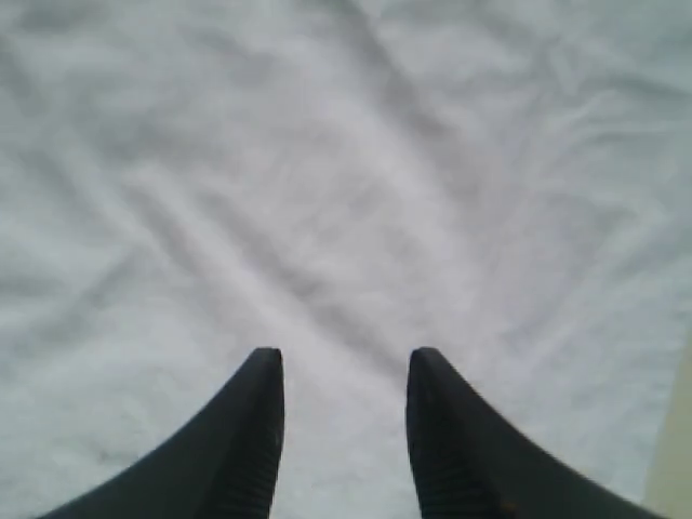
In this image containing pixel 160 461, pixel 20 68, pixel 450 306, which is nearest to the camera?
pixel 160 461

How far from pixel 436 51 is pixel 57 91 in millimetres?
165

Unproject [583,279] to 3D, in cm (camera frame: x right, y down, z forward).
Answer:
(12.4, 2.2, 27.9)

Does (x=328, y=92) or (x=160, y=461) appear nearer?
(x=160, y=461)

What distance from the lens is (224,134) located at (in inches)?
9.62

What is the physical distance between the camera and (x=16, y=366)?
253 millimetres

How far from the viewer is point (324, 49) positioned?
23.6 centimetres

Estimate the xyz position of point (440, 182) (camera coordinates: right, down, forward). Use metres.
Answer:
(0.046, -0.027, 0.258)

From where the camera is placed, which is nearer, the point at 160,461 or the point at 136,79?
the point at 160,461

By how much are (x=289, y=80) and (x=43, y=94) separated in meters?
0.10

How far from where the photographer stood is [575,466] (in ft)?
1.00

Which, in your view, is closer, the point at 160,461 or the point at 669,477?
the point at 160,461

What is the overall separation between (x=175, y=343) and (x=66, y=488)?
93 millimetres

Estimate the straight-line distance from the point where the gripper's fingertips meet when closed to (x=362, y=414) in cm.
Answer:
17.8

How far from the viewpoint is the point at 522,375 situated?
290mm

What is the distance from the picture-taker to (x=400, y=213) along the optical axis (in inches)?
10.29

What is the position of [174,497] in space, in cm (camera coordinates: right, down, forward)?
(-2.0, 3.1, 6.4)

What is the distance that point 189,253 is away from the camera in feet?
0.85

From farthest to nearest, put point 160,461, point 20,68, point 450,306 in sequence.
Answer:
point 450,306 → point 20,68 → point 160,461

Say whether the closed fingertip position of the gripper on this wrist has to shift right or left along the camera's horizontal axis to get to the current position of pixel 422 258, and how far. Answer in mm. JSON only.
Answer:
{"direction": "right", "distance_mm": 38}

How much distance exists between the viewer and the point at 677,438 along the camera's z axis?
0.31m

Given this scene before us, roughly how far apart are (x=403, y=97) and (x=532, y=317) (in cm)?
13.3

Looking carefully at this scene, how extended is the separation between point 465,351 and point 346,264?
8.1 cm

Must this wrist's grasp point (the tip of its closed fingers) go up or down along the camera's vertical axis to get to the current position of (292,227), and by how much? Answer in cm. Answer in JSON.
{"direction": "up", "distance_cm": 3.9}

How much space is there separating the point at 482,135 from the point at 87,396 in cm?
22.7

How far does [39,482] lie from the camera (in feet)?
0.88

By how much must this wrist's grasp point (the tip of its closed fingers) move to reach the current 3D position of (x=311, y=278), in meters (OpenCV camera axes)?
(-0.018, -0.014, 0.146)
